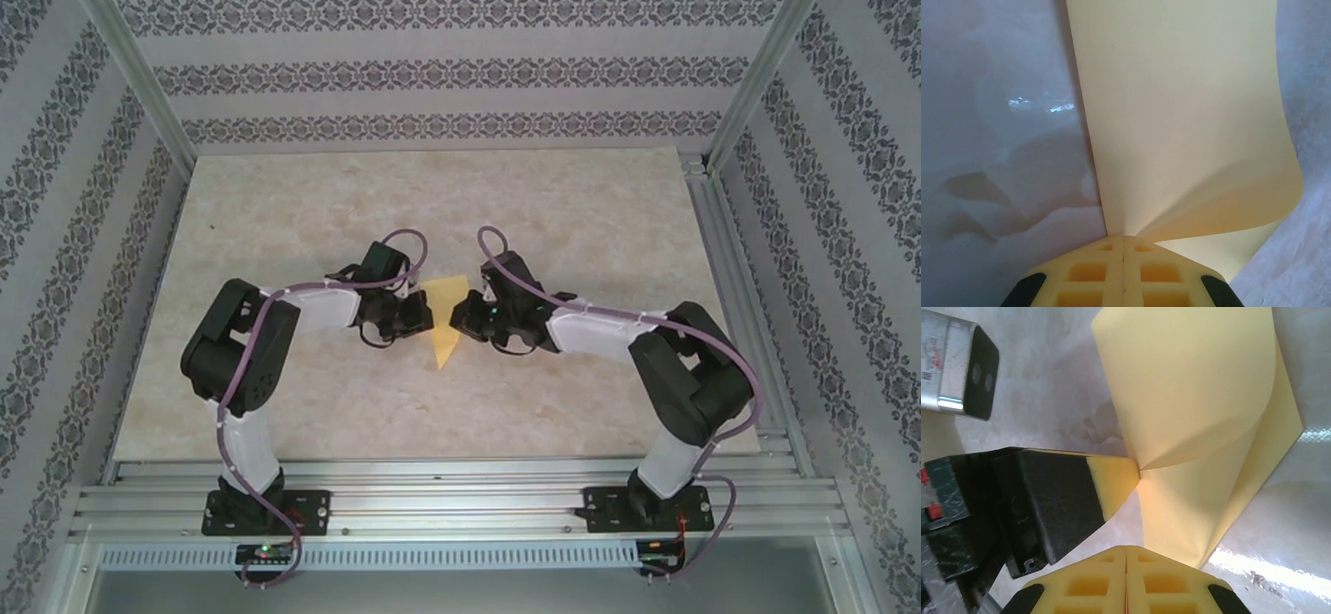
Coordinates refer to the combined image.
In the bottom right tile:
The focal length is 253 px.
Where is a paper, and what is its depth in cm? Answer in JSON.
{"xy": [1196, 404], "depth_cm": 12.5}
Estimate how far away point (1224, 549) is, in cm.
12.5
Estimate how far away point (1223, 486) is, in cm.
12.0
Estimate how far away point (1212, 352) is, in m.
0.12
